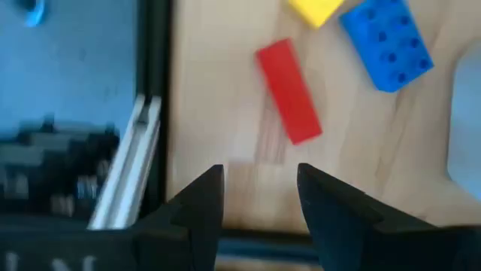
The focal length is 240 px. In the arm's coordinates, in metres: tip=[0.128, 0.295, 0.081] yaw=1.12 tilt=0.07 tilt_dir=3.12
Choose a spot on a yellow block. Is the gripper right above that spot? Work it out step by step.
Yellow block: at (310, 11)
Spot straight below the gripper: (256, 125)
Error right in the image: about 0.033 m
Error up in the image: about 0.081 m
Image right, in the arm's axes = (cos(yaw), sin(yaw)) = (cos(1.12), sin(1.12)) = (0.436, 0.900)
Image up, in the arm's axes = (-sin(yaw), cos(yaw)) = (-0.900, 0.436)
Move = error right * image right + error up * image up = 0.033 * (0.436, 0.900) + 0.081 * (-0.900, 0.436) = (-0.059, 0.065) m
Goal = tip + move = (0.128, 0.295) + (-0.059, 0.065) = (0.069, 0.360) m
Distance to move = sqrt((-0.059)^2 + 0.065^2) = 0.088 m
Lined up (within 0.02 m)? 0.088 >= 0.02, so no
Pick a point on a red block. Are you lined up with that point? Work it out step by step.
Red block: at (276, 57)
Spot straight below the gripper: (256, 125)
Error right in the image: about 0.013 m
Error up in the image: about 0.051 m
Image right, in the arm's axes = (cos(yaw), sin(yaw)) = (cos(1.12), sin(1.12)) = (0.436, 0.900)
Image up, in the arm's axes = (-sin(yaw), cos(yaw)) = (-0.900, 0.436)
Move = error right * image right + error up * image up = 0.013 * (0.436, 0.900) + 0.051 * (-0.900, 0.436) = (-0.040, 0.034) m
Goal = tip + move = (0.128, 0.295) + (-0.040, 0.034) = (0.088, 0.329) m
Distance to move = sqrt((-0.040)^2 + 0.034^2) = 0.052 m
Lined up (within 0.02 m)? 0.052 >= 0.02, so no
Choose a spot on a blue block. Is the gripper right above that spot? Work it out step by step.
Blue block: at (378, 22)
Spot straight below the gripper: (256, 125)
Error right in the image: about 0.079 m
Error up in the image: about 0.074 m
Image right, in the arm's axes = (cos(yaw), sin(yaw)) = (cos(1.12), sin(1.12)) = (0.436, 0.900)
Image up, in the arm's axes = (-sin(yaw), cos(yaw)) = (-0.900, 0.436)
Move = error right * image right + error up * image up = 0.079 * (0.436, 0.900) + 0.074 * (-0.900, 0.436) = (-0.032, 0.103) m
Goal = tip + move = (0.128, 0.295) + (-0.032, 0.103) = (0.096, 0.398) m
Distance to move = sqrt((-0.032)^2 + 0.103^2) = 0.108 m
Lined up (within 0.02 m)? 0.108 >= 0.02, so no
